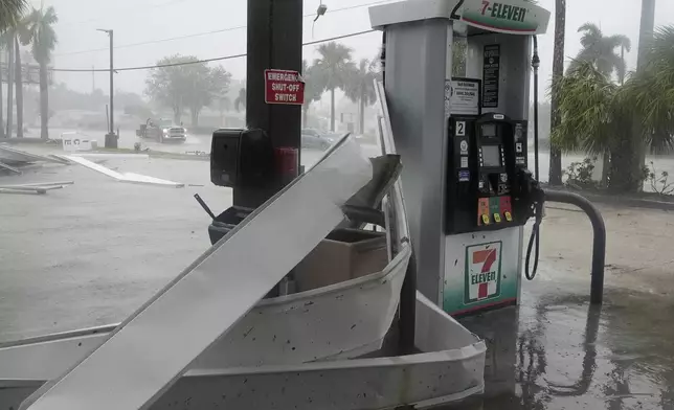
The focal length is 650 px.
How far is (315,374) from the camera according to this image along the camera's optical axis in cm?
264

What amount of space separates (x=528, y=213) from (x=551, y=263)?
8.07 feet

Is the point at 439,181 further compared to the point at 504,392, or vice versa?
the point at 439,181

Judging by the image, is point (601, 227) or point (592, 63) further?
point (592, 63)

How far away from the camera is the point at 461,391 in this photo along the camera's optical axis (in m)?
3.09

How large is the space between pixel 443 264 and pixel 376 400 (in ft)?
5.43

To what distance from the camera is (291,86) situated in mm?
3309

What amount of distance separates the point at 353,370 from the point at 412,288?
0.50 meters

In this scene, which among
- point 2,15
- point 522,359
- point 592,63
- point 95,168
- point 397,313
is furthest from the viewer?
point 95,168

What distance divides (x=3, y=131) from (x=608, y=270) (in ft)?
62.1

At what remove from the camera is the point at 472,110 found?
4.62 meters

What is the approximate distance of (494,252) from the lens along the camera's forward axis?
15.3ft

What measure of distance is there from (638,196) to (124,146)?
48.7 feet

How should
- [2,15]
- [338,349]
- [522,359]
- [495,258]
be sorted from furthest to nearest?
[2,15], [495,258], [522,359], [338,349]

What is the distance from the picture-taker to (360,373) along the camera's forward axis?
2.75 m

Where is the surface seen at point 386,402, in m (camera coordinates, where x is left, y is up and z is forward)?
(-0.22, -0.87, 2.85)

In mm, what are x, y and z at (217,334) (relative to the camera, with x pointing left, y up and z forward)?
(385, -415, 2076)

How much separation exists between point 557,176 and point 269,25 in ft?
42.4

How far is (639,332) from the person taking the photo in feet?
14.6

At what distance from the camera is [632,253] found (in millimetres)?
7387

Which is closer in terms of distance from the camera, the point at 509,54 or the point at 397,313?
the point at 397,313

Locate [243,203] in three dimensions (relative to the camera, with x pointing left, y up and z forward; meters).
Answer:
(0.49, 0.01, 3.40)

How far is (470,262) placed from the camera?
14.8 ft
